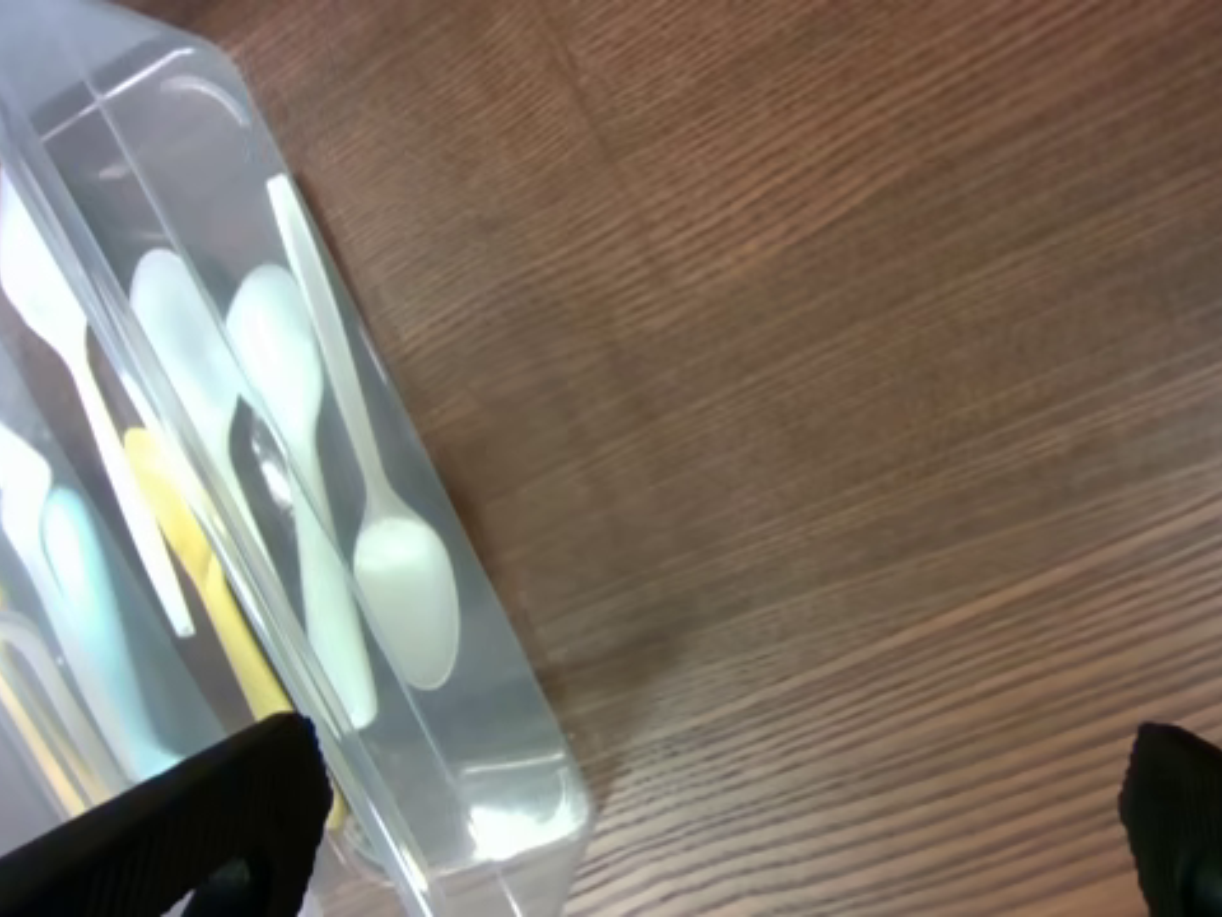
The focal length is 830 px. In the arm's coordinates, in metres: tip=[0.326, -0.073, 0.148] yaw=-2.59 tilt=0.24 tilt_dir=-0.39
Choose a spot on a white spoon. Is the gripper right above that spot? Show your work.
White spoon: at (31, 278)
Going straight down, the gripper lands at: (803, 450)
Error right in the picture: about -0.261 m
Error up in the picture: about 0.049 m
Picture right, in the arm's axes = (cos(yaw), sin(yaw)) = (cos(-2.59), sin(-2.59)) = (-0.852, -0.524)
Picture up, in the arm's axes = (-sin(yaw), cos(yaw)) = (0.524, -0.852)
Move = error right * picture right + error up * picture up = -0.261 * (-0.852, -0.524) + 0.049 * (0.524, -0.852) = (0.248, 0.095) m
Target = tip + move = (0.326, -0.073) + (0.248, 0.095) = (0.574, 0.022) m
Length of the move = sqrt(0.248^2 + 0.095^2) = 0.266 m
Lined up (within 0.02 m)? 0.266 >= 0.02, so no
